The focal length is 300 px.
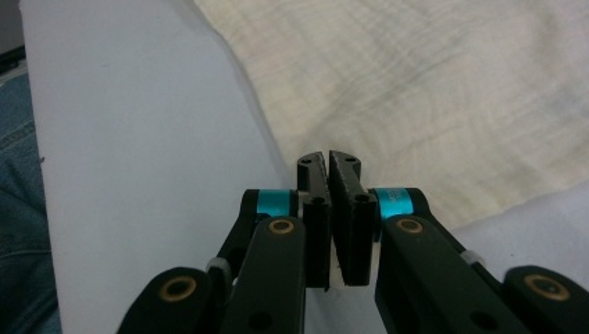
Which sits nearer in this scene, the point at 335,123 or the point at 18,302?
the point at 335,123

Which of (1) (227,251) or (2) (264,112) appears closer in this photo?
(1) (227,251)

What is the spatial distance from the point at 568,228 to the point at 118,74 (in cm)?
20.8

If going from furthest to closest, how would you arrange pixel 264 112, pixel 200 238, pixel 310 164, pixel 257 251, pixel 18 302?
pixel 18 302
pixel 264 112
pixel 200 238
pixel 310 164
pixel 257 251

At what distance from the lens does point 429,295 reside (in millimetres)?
50

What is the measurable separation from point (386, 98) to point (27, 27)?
230mm

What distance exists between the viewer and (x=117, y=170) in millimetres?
136

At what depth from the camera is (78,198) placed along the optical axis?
133mm

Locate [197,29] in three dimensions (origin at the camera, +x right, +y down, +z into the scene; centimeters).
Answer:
(-5.3, -7.6, 16.7)

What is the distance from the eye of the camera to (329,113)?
13.1cm

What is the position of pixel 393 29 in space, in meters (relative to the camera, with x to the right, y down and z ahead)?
(0.048, -0.066, 0.146)

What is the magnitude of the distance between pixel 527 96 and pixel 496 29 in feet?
0.12

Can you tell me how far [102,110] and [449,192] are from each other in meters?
0.17

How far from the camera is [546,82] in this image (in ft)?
0.40

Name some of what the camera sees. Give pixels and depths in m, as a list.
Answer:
- cloth (429, 89): 0.128 m
- bare mat (139, 118): 0.147 m

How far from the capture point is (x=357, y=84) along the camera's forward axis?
0.14m

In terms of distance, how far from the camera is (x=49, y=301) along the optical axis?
0.739 ft

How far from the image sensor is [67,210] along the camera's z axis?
13.1 cm
